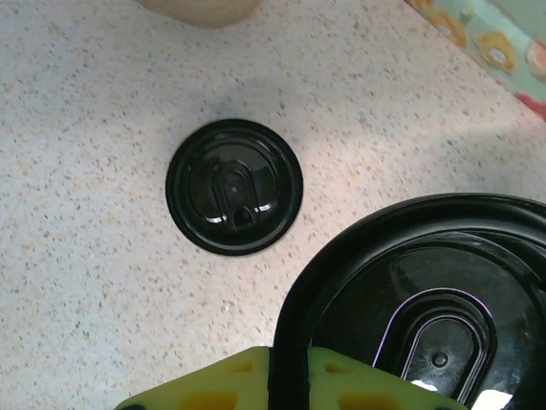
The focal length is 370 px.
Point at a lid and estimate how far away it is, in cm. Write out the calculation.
Location: (233, 189)
Endpoints: (173, 157), (295, 218)
Size in the image = √((295 − 173)² + (218 − 157)²) = 136 px
True size ≈ 8.8 cm
Depth = focal length × true size ÷ size in the image = 370 × 8.8 ÷ 136 = 23.9 cm
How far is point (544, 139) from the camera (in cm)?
29.2
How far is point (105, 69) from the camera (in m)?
0.298
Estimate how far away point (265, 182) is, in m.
0.259
